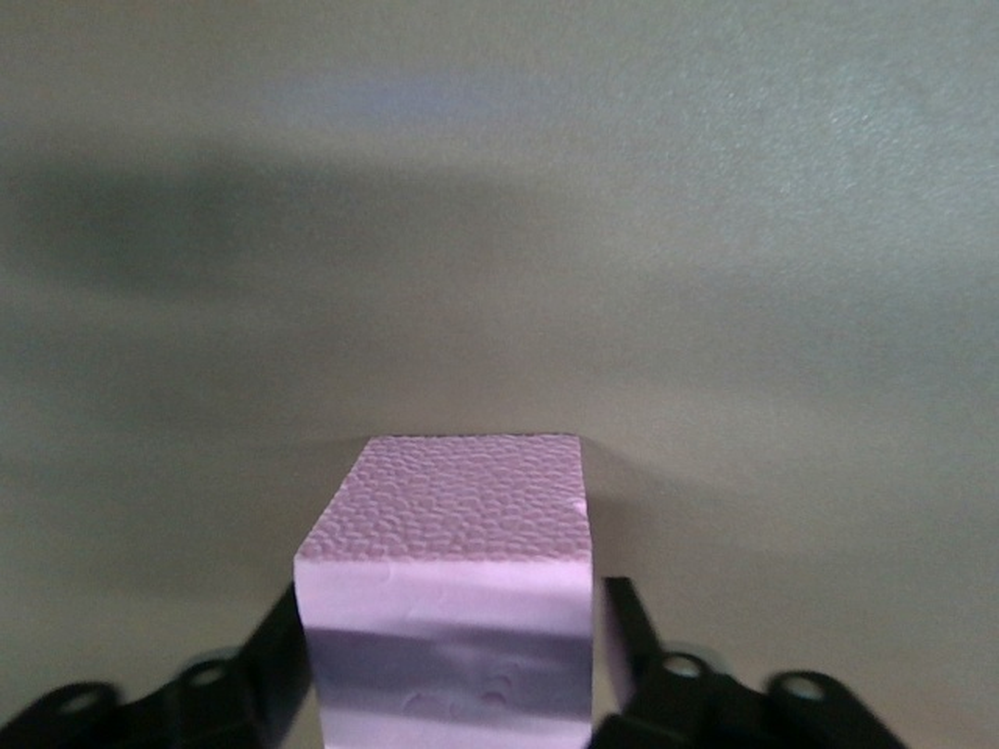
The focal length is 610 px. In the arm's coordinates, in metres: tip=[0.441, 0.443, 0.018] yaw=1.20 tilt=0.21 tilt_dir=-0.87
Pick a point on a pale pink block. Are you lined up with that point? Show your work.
Pale pink block: at (453, 601)
Spot straight below the gripper: (463, 596)
Error right in the image ≈ 0.005 m
Error up in the image ≈ 0.029 m
Image right, in the arm's axes = (cos(yaw), sin(yaw)) = (cos(1.20), sin(1.20)) = (0.362, 0.932)
Image up, in the arm's axes = (-sin(yaw), cos(yaw)) = (-0.932, 0.362)
Move = error right * image right + error up * image up = 0.005 * (0.362, 0.932) + 0.029 * (-0.932, 0.362) = (-0.025, 0.015) m
New position = tip + move = (0.441, 0.443) + (-0.025, 0.015) = (0.416, 0.458) m
Length of the move = sqrt((-0.025)^2 + 0.015^2) = 0.029 m
Lined up (within 0.02 m)? 0.029 >= 0.02, so no
